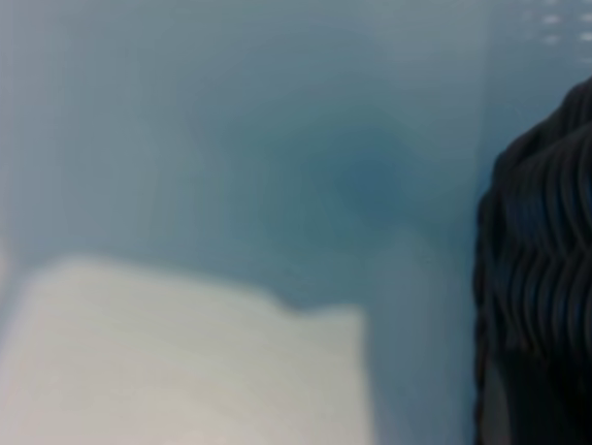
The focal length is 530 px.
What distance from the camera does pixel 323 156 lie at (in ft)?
0.52

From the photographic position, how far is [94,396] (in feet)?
0.49

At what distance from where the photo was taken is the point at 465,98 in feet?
0.55

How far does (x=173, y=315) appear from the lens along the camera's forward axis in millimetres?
152

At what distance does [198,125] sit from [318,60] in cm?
4.0

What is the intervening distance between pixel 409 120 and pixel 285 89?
0.04 m

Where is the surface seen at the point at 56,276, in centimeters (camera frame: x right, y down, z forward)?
(-6.3, 1.4, 14.5)

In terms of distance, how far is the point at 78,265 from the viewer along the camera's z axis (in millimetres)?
146

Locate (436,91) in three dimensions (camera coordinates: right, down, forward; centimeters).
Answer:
(4.4, -4.1, 16.4)

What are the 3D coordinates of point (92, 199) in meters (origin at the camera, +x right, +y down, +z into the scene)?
(-0.055, -0.006, 0.146)

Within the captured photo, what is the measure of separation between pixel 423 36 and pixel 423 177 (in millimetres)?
43

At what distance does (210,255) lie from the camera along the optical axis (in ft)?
0.50

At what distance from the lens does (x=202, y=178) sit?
151mm

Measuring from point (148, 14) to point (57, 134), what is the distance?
4.0 centimetres

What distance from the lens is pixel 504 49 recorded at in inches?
6.60

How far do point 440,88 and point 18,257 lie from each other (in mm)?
130

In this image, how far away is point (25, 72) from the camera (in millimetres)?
140

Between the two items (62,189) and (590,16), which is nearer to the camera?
(62,189)

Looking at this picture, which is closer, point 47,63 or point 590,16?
point 47,63

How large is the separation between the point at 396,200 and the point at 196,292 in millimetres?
66
